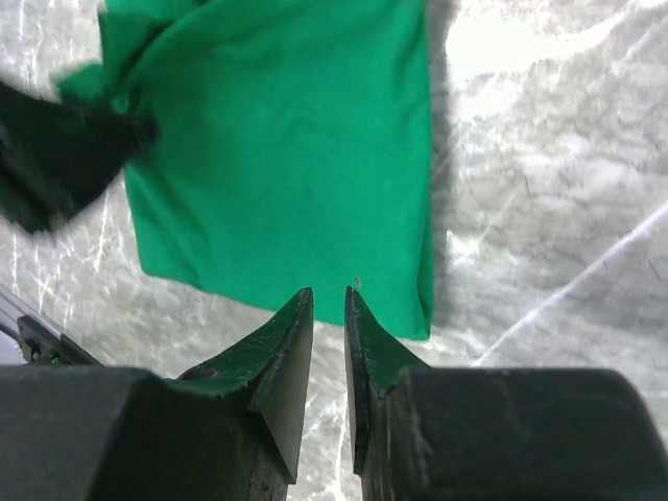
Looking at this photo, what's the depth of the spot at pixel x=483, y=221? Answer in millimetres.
Close to 183 mm.

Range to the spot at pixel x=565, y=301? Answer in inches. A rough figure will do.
It's about 7 in away.

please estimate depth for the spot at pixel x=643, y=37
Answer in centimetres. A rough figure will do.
Roughly 14 cm from the viewpoint.

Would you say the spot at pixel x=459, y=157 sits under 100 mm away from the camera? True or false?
False

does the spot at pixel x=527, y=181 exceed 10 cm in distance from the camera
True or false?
True

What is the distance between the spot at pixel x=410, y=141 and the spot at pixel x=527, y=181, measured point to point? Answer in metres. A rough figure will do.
Looks like 0.05 m.

